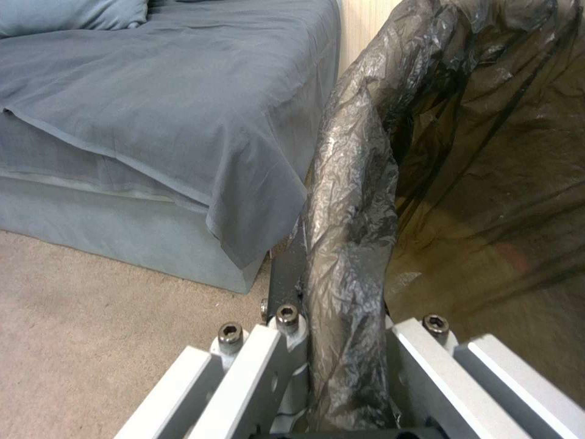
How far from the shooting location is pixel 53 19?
84.8 centimetres

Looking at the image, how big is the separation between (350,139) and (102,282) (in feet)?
2.238

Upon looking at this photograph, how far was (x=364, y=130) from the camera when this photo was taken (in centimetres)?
12.0

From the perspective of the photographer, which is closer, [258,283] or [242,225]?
[242,225]

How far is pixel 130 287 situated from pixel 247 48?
432mm

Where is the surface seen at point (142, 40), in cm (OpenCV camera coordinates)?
(-34.6, -32.2, 69.2)

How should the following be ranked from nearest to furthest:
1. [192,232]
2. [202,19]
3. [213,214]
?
1. [213,214]
2. [192,232]
3. [202,19]

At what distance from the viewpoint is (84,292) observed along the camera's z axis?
24.53 inches

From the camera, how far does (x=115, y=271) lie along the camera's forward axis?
0.655m

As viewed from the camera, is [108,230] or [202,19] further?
[202,19]

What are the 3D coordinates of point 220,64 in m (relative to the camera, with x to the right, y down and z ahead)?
(-0.120, -0.205, 0.511)

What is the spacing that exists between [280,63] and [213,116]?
17.7cm

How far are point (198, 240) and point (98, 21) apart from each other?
2.139ft

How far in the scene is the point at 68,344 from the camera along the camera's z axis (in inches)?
21.54

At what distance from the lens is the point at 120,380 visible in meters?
0.497

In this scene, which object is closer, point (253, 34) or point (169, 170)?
point (169, 170)

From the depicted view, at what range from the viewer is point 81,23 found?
2.731 feet

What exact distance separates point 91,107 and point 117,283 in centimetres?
30.0

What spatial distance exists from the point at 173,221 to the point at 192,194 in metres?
0.121

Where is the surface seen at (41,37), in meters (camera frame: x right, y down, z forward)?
(-0.703, -0.397, 0.837)

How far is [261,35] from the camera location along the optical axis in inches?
24.10

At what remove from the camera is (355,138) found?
0.391 feet

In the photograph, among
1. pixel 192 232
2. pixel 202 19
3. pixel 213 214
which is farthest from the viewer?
pixel 202 19
